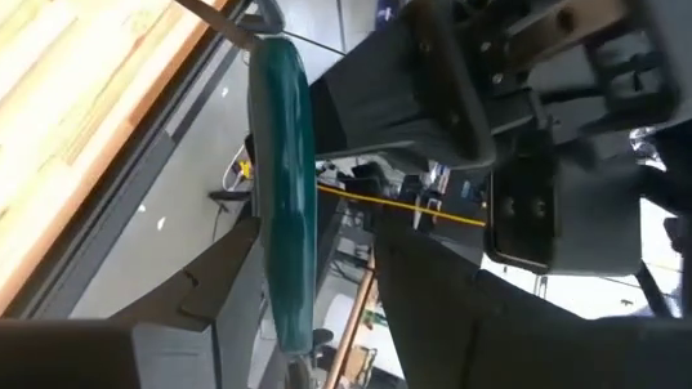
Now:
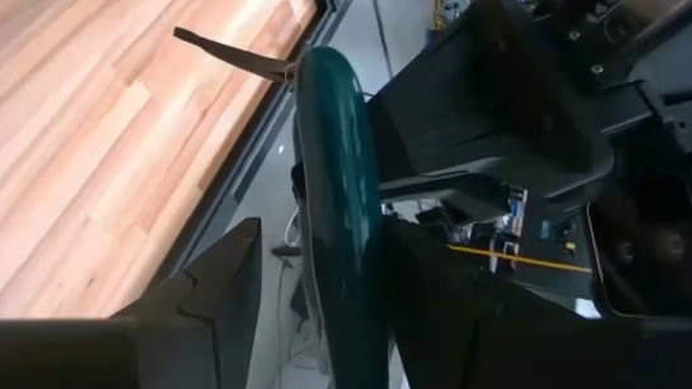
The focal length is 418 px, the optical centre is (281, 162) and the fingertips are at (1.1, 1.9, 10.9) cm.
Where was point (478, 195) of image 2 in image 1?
[404, 159]
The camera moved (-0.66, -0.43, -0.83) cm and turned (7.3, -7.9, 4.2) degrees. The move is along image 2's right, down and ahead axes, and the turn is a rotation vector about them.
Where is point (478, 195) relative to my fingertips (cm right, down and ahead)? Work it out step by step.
In image 1: (404, 159)
Lens distortion: too large to triangulate
Estimated depth ≈ 14.7 cm
Right of the camera = (x - centre x) · depth / focal length = (478 - 281) · 14.7 / 418 = 6.9 cm
Down from the camera = (y - centre y) · depth / focal length = (195 - 162) · 14.7 / 418 = 1.2 cm
Offset = (right, down, depth) - fingertips = (6.9, 1.2, 14.7) - (1.1, 1.9, 10.9) = (5.8, -0.7, 3.8) cm
Between the fingers? no
